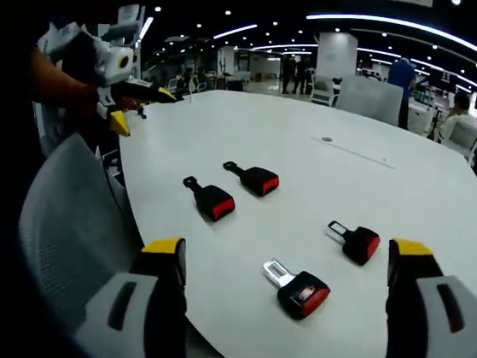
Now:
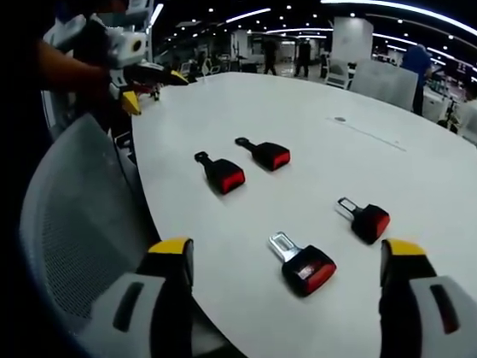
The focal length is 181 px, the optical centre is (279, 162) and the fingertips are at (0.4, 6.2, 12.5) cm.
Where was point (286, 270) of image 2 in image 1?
[281, 295]
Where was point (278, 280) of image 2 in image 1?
[274, 305]
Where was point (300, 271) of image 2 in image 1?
[295, 296]
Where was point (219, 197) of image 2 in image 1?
[210, 225]
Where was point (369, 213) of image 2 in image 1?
[360, 235]
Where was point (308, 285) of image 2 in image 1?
[303, 309]
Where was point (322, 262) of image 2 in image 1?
[316, 287]
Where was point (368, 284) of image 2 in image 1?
[361, 305]
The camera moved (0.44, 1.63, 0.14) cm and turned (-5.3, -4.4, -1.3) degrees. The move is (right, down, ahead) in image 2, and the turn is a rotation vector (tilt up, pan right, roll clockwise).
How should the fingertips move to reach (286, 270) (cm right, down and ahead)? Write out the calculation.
Same point in image 1: (281, 295)
Lens distortion: too large to triangulate
Estimated depth ~ 16.9 cm
Right of the camera ~ 0.7 cm
Down from the camera ~ 11.6 cm
Offset = (right, down, depth) - fingertips = (0.7, 11.6, 16.9) - (0.4, 6.2, 12.5) = (0.3, 5.4, 4.4) cm
Between the fingers? no
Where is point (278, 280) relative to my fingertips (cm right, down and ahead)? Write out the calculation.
Same point in image 1: (274, 305)
Lens distortion: too large to triangulate
Estimated depth ~ 17.7 cm
Right of the camera ~ -0.1 cm
Down from the camera ~ 13.7 cm
Offset = (right, down, depth) - fingertips = (-0.1, 13.7, 17.7) - (0.4, 6.2, 12.5) = (-0.5, 7.5, 5.2) cm
Between the fingers? no
